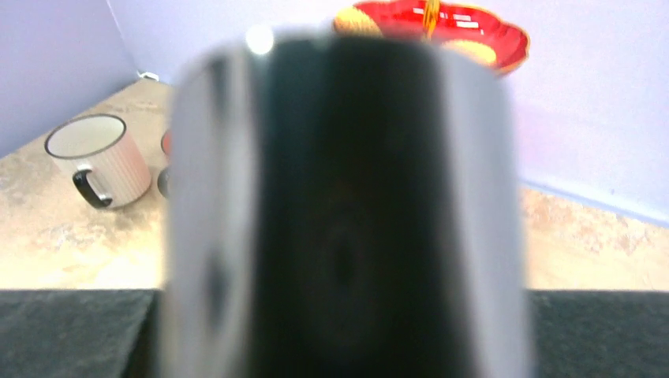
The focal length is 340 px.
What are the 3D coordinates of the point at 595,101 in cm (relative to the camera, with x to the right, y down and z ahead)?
(32.2, -11.9, 42.9)

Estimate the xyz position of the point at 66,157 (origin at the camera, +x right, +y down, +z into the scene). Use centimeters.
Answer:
(-31.5, -4.3, 38.8)

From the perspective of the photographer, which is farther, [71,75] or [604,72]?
[71,75]

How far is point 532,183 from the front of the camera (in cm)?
52.0

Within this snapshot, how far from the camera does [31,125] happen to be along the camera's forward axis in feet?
1.93

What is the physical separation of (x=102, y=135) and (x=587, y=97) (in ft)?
2.06

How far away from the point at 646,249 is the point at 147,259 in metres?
0.62

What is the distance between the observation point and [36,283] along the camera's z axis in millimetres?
383

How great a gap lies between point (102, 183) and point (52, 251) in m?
0.10

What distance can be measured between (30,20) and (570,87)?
81.5 cm

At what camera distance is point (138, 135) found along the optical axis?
57.0 cm

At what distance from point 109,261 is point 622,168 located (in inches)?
26.66

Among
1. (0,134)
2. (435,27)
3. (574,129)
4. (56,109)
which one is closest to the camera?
(435,27)

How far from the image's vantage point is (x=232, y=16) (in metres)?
0.56

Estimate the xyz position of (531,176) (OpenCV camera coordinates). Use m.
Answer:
(0.293, -0.029, 0.524)

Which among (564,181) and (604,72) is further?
(564,181)

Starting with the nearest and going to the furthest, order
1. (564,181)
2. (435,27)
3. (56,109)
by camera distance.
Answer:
(435,27) < (564,181) < (56,109)

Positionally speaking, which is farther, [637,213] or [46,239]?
[637,213]

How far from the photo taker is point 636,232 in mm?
450

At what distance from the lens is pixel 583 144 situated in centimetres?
46.7

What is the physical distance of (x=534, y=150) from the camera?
50.0cm

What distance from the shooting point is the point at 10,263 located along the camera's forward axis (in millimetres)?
399

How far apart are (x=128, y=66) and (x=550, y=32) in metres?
0.78
